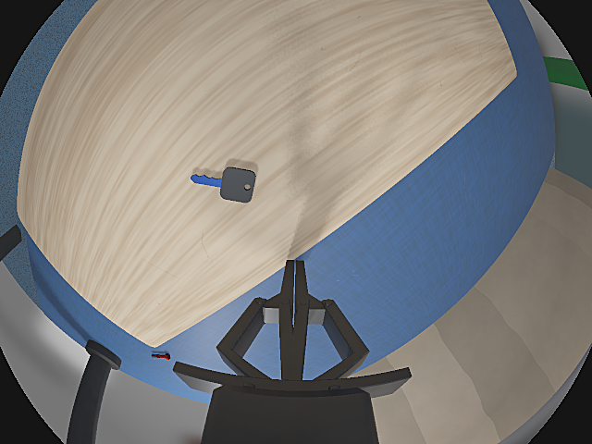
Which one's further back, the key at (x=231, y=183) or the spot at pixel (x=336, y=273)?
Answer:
the spot at pixel (x=336, y=273)
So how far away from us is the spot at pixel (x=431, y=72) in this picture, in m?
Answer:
approx. 0.101 m
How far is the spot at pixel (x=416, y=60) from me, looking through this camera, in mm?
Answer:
approx. 96 mm
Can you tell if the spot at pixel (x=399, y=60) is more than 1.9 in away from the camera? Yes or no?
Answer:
yes
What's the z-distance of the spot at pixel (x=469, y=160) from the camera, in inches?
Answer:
approx. 5.7 in
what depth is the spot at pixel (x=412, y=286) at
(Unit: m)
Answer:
approx. 0.212 m
